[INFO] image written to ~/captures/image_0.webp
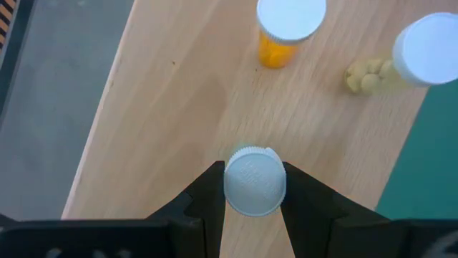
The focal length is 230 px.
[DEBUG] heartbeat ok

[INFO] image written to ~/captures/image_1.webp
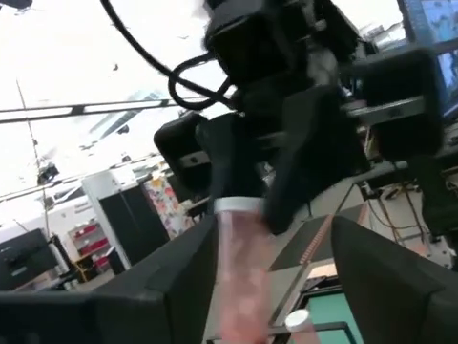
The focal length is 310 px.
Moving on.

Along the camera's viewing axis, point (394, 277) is 6.6 cm out.
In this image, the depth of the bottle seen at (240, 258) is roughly 12.8 cm.
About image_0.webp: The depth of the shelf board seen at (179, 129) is 17.5 cm.
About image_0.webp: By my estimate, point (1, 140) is 126.7 cm from the camera.
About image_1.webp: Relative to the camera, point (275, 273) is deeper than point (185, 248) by 321.3 cm.
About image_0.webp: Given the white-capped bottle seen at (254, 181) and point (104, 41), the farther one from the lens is point (104, 41).
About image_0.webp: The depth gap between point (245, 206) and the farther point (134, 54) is 8.3 cm.
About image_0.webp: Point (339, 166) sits 16.7 cm from the camera.
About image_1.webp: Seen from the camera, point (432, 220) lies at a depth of 55.9 cm.
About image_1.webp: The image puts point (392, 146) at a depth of 17.8 cm.
